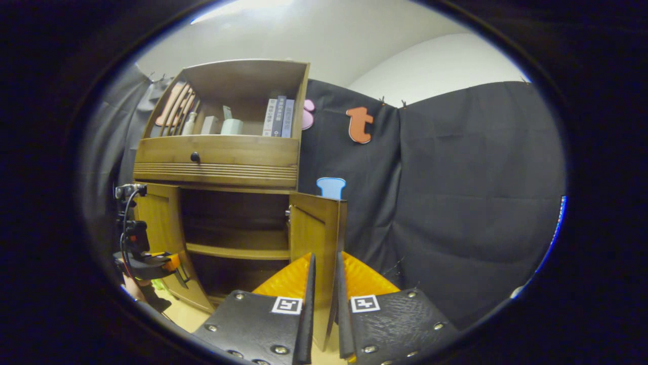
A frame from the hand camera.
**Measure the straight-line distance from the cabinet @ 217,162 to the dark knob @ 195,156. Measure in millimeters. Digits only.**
64

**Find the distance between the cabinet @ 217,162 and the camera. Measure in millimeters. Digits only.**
330

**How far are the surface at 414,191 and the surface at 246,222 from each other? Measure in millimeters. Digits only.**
819

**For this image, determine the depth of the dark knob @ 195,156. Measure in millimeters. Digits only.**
293

